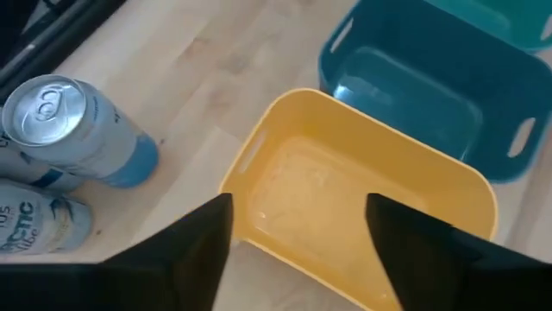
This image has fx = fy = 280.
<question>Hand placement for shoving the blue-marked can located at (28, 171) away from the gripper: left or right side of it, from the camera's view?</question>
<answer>Right</answer>
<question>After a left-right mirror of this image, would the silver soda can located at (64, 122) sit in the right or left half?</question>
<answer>Right</answer>
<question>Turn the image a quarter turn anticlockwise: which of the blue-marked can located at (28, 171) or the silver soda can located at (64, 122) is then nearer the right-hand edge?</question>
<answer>The blue-marked can</answer>
